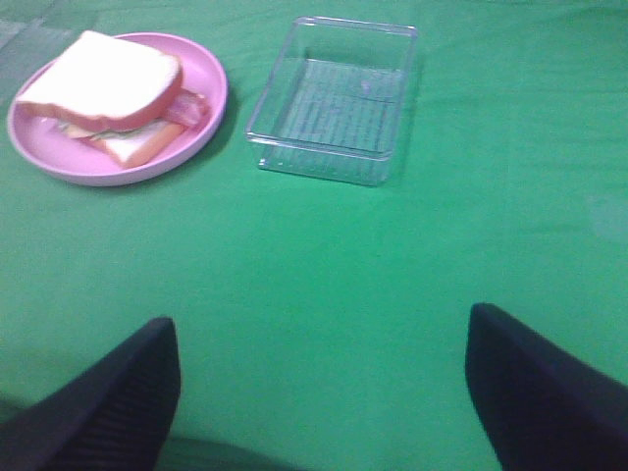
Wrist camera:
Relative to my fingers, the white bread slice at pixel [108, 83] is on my left.
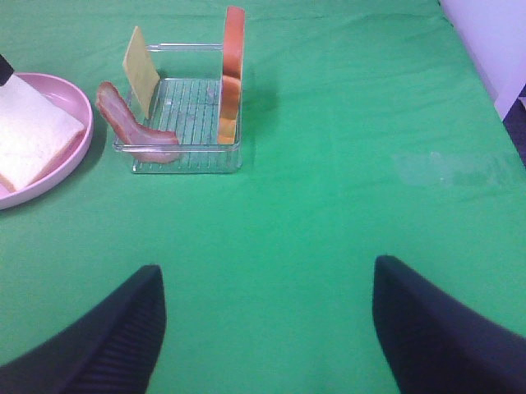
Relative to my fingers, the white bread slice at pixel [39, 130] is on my left.
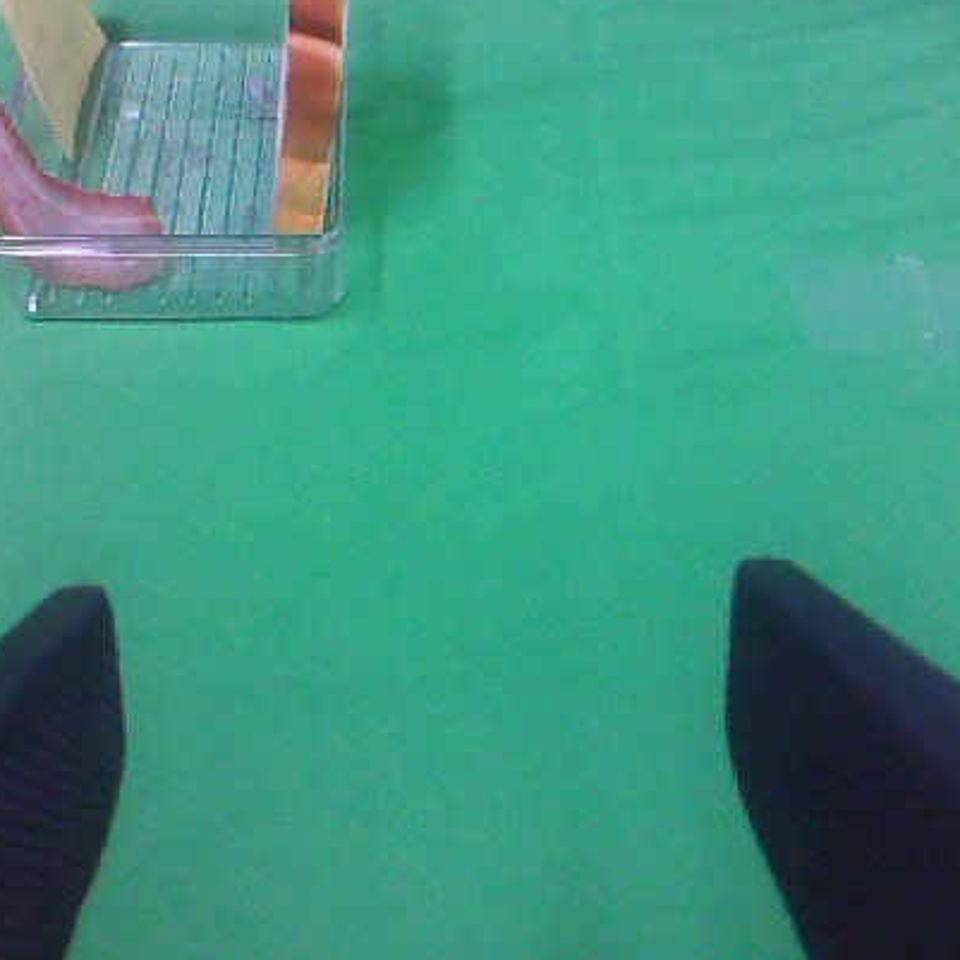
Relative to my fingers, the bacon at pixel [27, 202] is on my left.
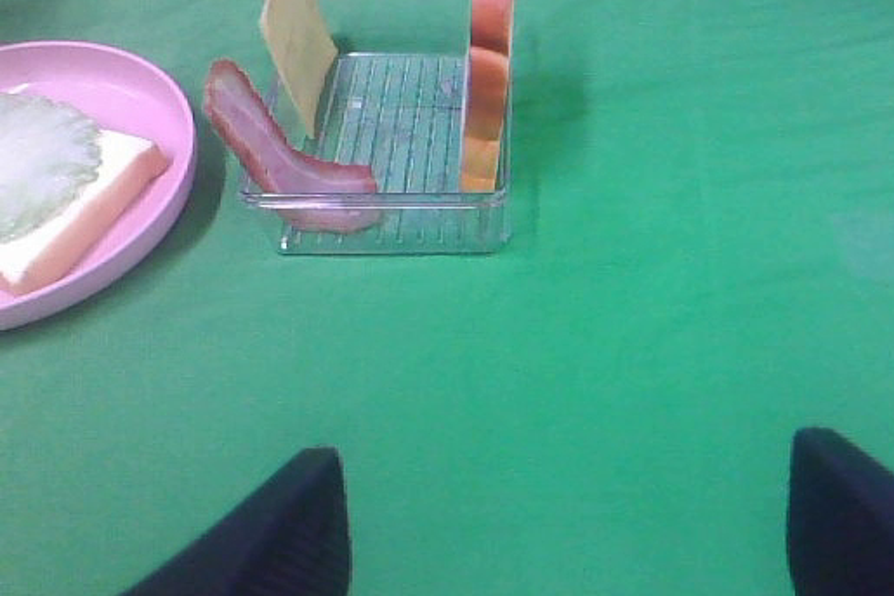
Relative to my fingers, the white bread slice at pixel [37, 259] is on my left.
